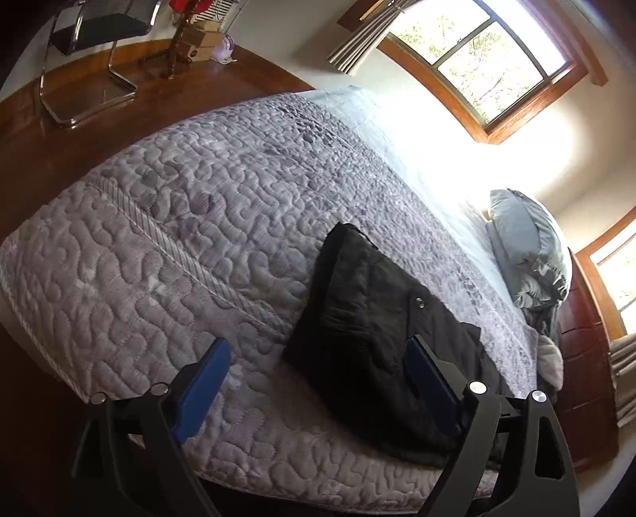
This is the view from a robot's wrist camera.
**Give me the direct distance from the surface at (387,172) to the grey quilted bedspread located at (191,207). [centimeters]**
56.4

**Give me the direct distance from the surface at (199,393) to the surface at (464,122). [centimeters]**
224.9

**Give me the direct distance from the surface at (194,146) to the surface at (467,145). [centimeters]**
214.8

**Give me the direct distance from the surface at (437,209) to the surface at (331,403). [centimeters]**
79.8

**Give me the range from the camera to the grey quilted bedspread located at (191,207). [centimeters]**
20.3

**Which of the surface at (387,172) or the surface at (464,122) is the shorter distance from the camera?**
surface at (387,172)

**Quick one: the surface at (331,403) or the surface at (437,209), which is farther out from the camera?**
surface at (437,209)

**what depth is the surface at (194,146) at
[centimeters]**
23.8

